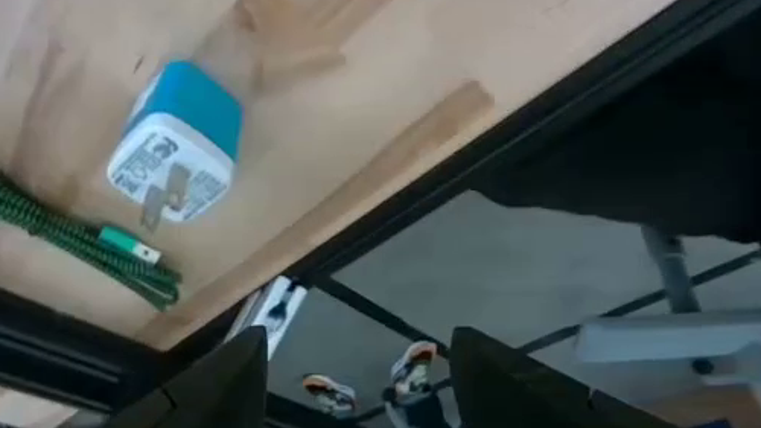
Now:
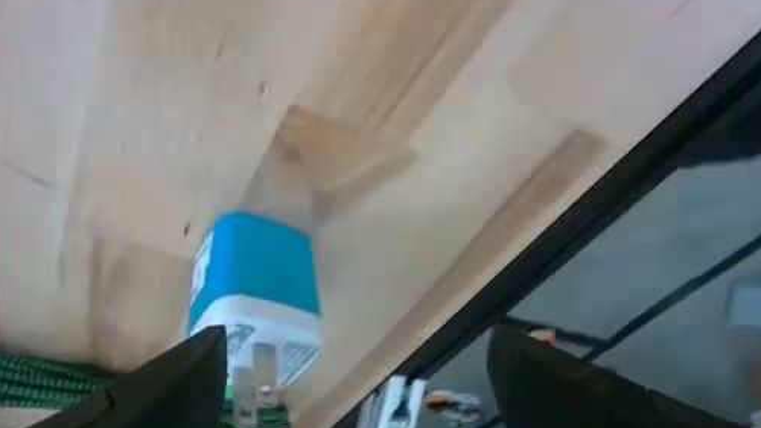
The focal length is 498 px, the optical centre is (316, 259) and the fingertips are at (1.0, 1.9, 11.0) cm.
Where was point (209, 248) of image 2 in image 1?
[155, 83]
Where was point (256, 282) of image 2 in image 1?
[190, 115]
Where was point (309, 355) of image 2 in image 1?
[216, 192]
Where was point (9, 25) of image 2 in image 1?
out of view
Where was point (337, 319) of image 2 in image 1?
[246, 197]
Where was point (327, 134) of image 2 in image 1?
[281, 14]
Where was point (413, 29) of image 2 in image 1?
out of view
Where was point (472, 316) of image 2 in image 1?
[357, 235]
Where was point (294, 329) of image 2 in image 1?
[210, 160]
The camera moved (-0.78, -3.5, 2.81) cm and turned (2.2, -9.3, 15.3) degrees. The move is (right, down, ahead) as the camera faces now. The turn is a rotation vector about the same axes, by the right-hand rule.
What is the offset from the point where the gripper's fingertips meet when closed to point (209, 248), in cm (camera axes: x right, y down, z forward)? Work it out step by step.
Match in image 1: (155, 83)
Lens distortion: small
Without the rotation = (155, 83) rotated by (-2.2, 9.3, -15.3) degrees = (205, 147)
Shift in y = 147 - 248 = -101 px
Pixels from centre = 147 - 259 = -112 px
Depth = (focal length · move down - pixels from centre · move ahead) / shift = (498 · (-3.5) - (-112) · 2.81) / (-101) = (-1743 - (-314.72)) / (-101) = -1428.28 / (-101) = 14.1 cm
Right of the camera = (x - centre x) · depth / focal length = (209 - 316) · 14.1 / 498 = -3.0 cm
Down from the camera = (y - centre y) · depth / focal length = (248 - 259) · 14.1 / 498 = -0.3 cm
From the fingertips = (right, down, depth) - fingertips = (-3.0, -0.3, 14.1) - (1.0, 1.9, 11.0) = (-4.0, -2.2, 3.1) cm
Is that point where the fingertips would close? no
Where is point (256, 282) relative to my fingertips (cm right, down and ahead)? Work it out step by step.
Match in image 1: (190, 115)
Lens distortion: small
Without the rotation = (190, 115) rotated by (-2.2, 9.3, -15.3) degrees = (244, 166)
Shift in y = 166 - 282 = -116 px
Pixels from centre = 166 - 259 = -93 px
Depth = (focal length · move down - pixels from centre · move ahead) / shift = (498 · (-3.5) - (-93) · 2.81) / (-116) = (-1743 - (-261.33)) / (-116) = -1481.67 / (-116) = 12.8 cm
Right of the camera = (x - centre x) · depth / focal length = (256 - 316) · 12.8 / 498 = -1.5 cm
Down from the camera = (y - centre y) · depth / focal length = (282 - 259) · 12.8 / 498 = 0.6 cm
From the fingertips = (right, down, depth) - fingertips = (-1.5, 0.6, 12.8) - (1.0, 1.9, 11.0) = (-2.5, -1.3, 1.8) cm
Is that point where the fingertips would close? no
